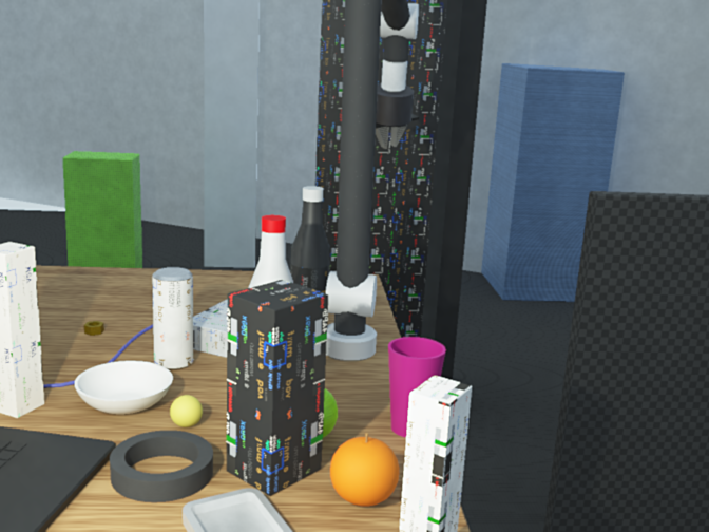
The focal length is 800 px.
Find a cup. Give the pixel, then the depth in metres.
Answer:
[410, 374], 0.917 metres

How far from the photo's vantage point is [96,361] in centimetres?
111.3

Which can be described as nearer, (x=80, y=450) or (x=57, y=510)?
(x=57, y=510)

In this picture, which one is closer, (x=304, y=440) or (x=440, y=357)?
(x=304, y=440)

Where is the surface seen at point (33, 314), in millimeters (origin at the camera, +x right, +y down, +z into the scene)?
(-378, 57, 941)

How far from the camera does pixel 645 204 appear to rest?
5.594ft

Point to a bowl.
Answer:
(123,386)

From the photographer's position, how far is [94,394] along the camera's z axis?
99.4cm

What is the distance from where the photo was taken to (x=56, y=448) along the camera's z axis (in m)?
0.86

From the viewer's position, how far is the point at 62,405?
3.218ft

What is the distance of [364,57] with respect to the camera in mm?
1024

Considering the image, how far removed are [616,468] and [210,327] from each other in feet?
3.83

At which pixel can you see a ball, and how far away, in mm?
(186,411), 926 mm

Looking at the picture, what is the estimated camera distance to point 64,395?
1.01m

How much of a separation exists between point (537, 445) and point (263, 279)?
5.901 ft

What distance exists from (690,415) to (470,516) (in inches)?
25.43

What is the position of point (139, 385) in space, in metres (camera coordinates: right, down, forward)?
(-0.276, 0.154, 1.027)

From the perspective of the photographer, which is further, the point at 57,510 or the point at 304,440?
the point at 304,440

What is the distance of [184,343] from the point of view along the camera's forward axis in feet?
3.57

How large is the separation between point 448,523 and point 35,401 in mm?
550

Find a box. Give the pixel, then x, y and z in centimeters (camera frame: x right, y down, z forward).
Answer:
(13, 327), at (-39.1, 7.1, 91.6)
